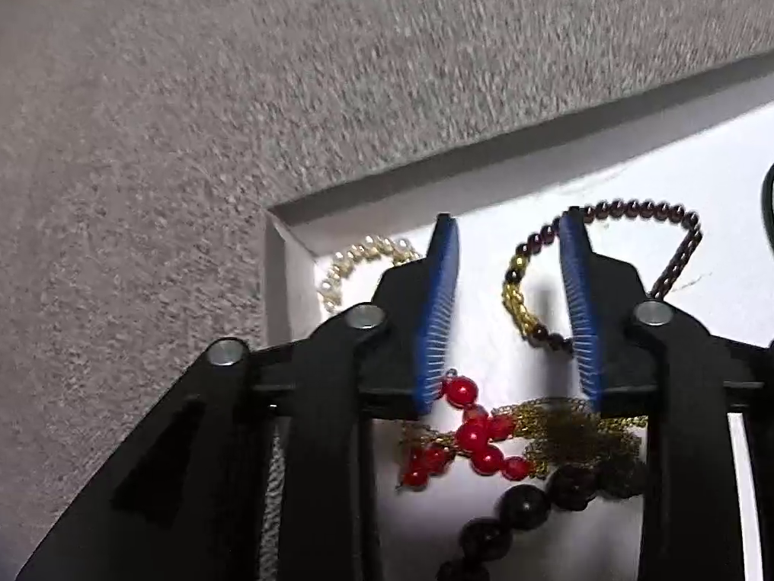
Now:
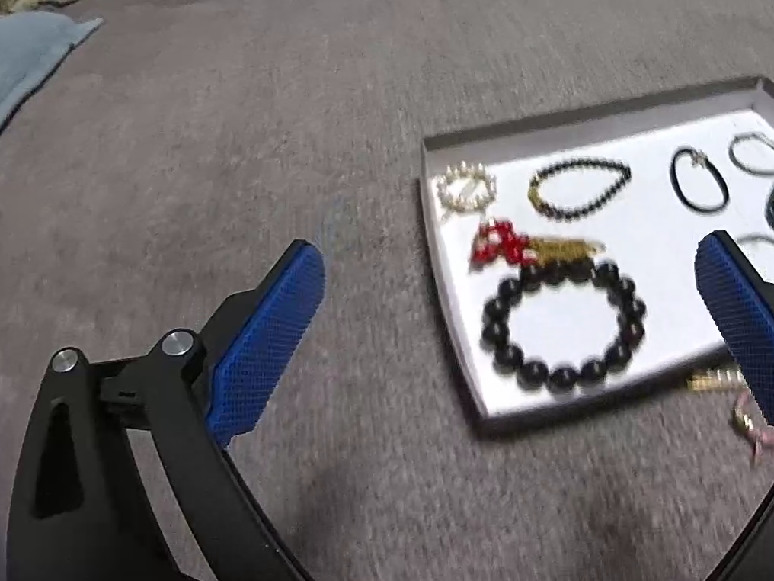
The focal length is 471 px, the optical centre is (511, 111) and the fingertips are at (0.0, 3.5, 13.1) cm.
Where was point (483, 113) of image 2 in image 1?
[408, 101]
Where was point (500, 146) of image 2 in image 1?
[444, 190]
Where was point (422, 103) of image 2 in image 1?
[301, 88]
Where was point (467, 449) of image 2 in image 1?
out of view
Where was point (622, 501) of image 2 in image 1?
out of view
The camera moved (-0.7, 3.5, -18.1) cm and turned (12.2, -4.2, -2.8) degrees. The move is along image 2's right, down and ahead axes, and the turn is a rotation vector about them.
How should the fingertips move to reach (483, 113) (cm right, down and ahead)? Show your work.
Same point in image 1: (408, 101)
Lens distortion: small
Without the rotation = (408, 101) rotated by (-12.2, 4.2, 2.8) degrees = (440, 198)
Shift in y = 198 − 113 = 85 px
Pixels from centre = 198 − 111 = 87 px
Depth = (focal length × move down − pixels from centre × move ahead) / shift = (471 × 3.5 − 87 × (-18.1)) / 85 = (1648.5 − (-1574.7)) / 85 = 3223.2 / 85 = 37.9 cm
Right of the camera = (x − centre x) × depth / focal length = (483 − 511) × 37.9 / 471 = -2.3 cm
Down from the camera = (y − centre y) × depth / focal length = (113 − 111) × 37.9 / 471 = 0.2 cm
From the fingertips = (right, down, depth) − fingertips = (-2.3, 0.2, 37.9) − (0.0, 3.5, 13.1) = (-2.3, -3.3, 24.8) cm
Is that point where the fingertips would close? no
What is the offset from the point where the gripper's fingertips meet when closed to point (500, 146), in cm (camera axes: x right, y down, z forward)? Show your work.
Same point in image 1: (444, 190)
Lens distortion: small
Without the rotation = (444, 190) rotated by (-12.2, 4.2, 2.8) degrees = (470, 295)
Shift in y = 295 − 146 = 149 px
Pixels from centre = 295 − 111 = 184 px
Depth = (focal length × move down − pixels from centre × move ahead) / shift = (471 × 3.5 − 184 × (-18.1)) / 149 = (1648.5 − (-3330.4)) / 149 = 4978.9 / 149 = 33.4 cm
Right of the camera = (x − centre x) × depth / focal length = (500 − 511) × 33.4 / 471 = -0.8 cm
Down from the camera = (y − centre y) × depth / focal length = (146 − 111) × 33.4 / 471 = 2.5 cm
From the fingertips = (right, down, depth) − fingertips = (-0.8, 2.5, 33.4) − (0.0, 3.5, 13.1) = (-0.8, -1.0, 20.3) cm
Is that point where the fingertips would close? no
